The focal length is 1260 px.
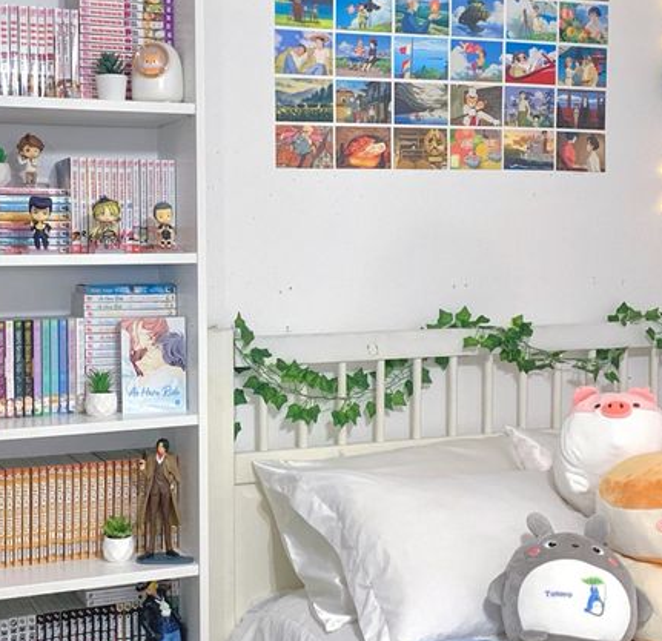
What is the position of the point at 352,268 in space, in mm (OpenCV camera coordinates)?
(44, -108, 2631)

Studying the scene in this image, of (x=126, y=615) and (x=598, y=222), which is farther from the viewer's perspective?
(x=598, y=222)

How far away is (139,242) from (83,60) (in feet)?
1.09

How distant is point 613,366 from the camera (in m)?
2.90

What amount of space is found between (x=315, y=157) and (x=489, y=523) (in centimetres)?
85

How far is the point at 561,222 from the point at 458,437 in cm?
54

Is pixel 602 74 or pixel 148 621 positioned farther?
pixel 602 74

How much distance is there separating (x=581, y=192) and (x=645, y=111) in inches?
10.1

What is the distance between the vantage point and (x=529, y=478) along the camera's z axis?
232 centimetres

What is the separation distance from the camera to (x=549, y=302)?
2.84 m

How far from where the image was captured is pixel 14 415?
2191 mm

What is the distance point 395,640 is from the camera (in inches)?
79.9

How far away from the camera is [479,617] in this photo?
2069 mm

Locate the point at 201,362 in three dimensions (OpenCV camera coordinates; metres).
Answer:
(-0.23, 0.07, 2.20)

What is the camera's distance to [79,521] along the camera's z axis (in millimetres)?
2250

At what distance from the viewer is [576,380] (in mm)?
2888

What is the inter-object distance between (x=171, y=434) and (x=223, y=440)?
0.11m

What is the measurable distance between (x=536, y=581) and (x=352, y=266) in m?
0.89

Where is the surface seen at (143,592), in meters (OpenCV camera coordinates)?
(-0.35, 0.51, 2.33)

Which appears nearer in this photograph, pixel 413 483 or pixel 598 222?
pixel 413 483

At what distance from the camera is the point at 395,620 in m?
2.05
